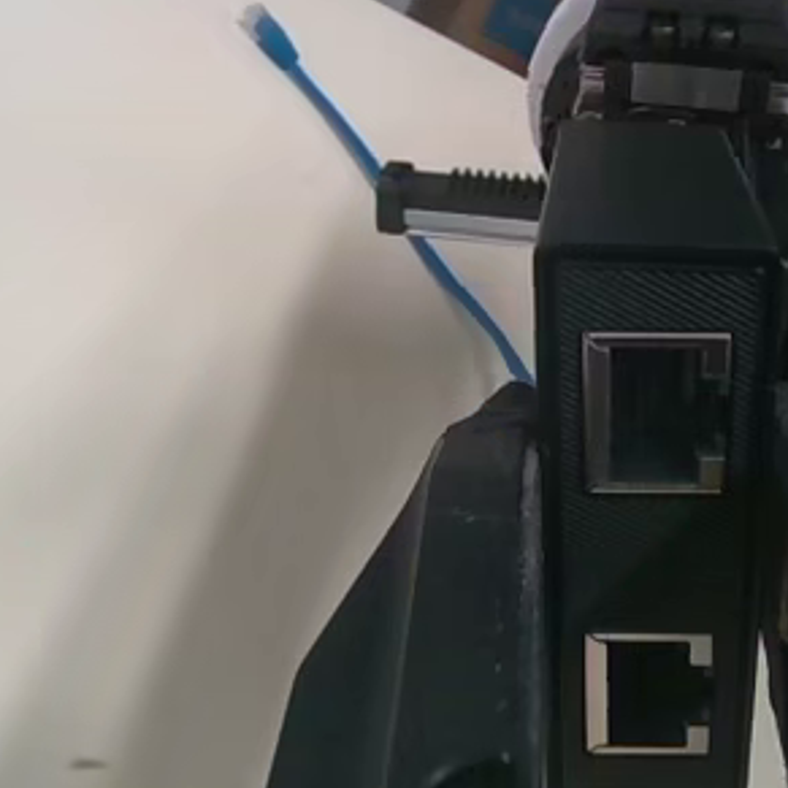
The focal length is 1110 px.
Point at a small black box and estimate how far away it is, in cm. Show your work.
Position in the image: (662, 415)
Opposite edges: (542, 465), (762, 465)
Span in the image = 762 - 542 = 220 px
True span ≈ 1.7 cm
Distance = focal length * true span / span in the image = 1110 * 1.7 / 220 = 8.6 cm
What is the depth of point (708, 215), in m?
0.090
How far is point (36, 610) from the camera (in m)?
0.227
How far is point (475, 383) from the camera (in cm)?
37.8
